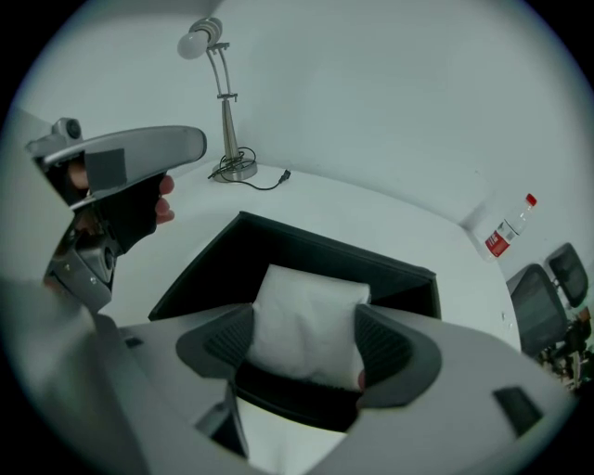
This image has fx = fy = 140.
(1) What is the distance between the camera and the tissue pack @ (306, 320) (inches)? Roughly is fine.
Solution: Around 3 inches
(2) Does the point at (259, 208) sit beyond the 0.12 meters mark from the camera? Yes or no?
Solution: Yes
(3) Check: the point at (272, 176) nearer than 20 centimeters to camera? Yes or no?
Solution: No
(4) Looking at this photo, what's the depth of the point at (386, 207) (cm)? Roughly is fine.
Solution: Around 33 centimeters
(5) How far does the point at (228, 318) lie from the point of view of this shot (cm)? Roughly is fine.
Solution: Around 6 centimeters
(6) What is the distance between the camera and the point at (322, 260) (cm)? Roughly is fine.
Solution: Around 13 centimeters
